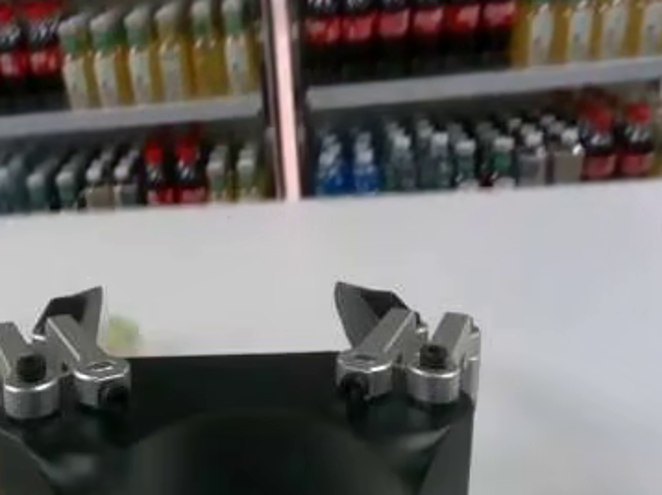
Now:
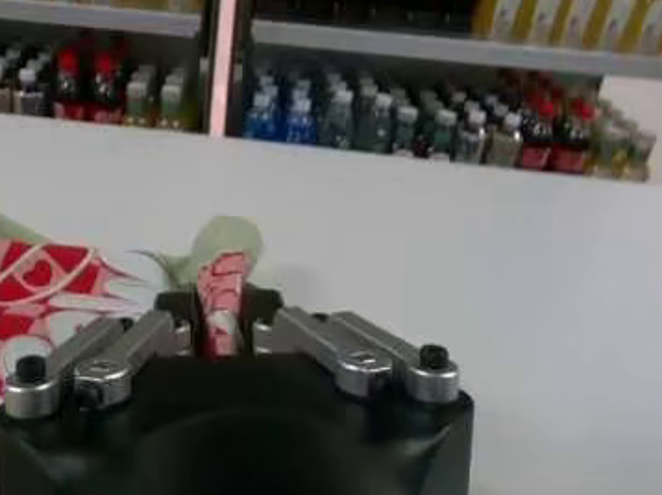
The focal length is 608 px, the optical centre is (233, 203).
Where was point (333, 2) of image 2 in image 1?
[376, 62]
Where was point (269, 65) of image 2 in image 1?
[329, 126]
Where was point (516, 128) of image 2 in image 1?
[576, 142]
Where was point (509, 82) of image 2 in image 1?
[562, 99]
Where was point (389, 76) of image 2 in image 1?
[444, 115]
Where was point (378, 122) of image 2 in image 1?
[438, 160]
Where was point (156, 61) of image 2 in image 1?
[228, 141]
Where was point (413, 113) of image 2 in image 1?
[470, 146]
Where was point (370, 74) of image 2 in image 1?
[425, 117]
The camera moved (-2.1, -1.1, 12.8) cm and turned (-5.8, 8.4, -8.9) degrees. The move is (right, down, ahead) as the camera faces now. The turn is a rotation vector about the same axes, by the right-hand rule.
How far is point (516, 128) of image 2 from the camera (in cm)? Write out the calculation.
Same point in image 1: (576, 142)
Lens distortion: small
Corrected for the turn = (576, 142) rotated by (5.8, -8.4, 8.9) degrees = (479, 130)
Disparity in x = 479 − 516 = -37 px
Pixels from centre = 479 − 233 = 246 px
Depth = (focal length × move right − pixels from centre × move ahead) / disparity = (608 × (-2.1) − 246 × 12.8) / (-37) = (-1276.8 − 3148.8) / (-37) = -4425.6 / (-37) = 119.6 cm
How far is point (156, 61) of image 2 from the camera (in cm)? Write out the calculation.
Same point in image 1: (228, 141)
Lens distortion: small
Corrected for the turn = (228, 141) rotated by (5.8, -8.4, 8.9) degrees = (152, 70)
Disparity in y = 70 − 61 = 9 px, too small to triangulate
Depth by eye ≈ 136.2 cm
